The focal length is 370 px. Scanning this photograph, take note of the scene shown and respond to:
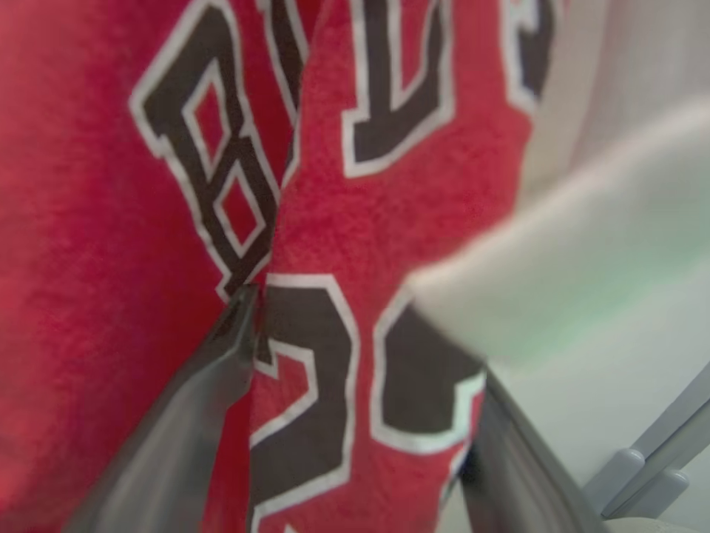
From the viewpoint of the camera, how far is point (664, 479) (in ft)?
1.92

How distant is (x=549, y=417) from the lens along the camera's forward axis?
65.1 centimetres

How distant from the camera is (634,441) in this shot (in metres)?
0.60

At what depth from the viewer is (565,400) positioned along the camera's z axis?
0.63m

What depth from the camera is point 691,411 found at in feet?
1.83

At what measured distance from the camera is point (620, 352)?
22.91 inches

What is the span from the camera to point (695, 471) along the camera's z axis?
0.57 meters

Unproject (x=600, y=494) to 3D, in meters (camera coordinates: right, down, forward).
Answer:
(0.435, 0.403, 0.636)

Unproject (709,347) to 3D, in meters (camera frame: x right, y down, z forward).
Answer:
(0.504, 0.115, 0.531)

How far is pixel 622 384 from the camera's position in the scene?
0.59m

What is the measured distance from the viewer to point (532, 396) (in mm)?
655

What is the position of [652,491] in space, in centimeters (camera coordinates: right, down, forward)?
(49.5, 37.2, 59.4)
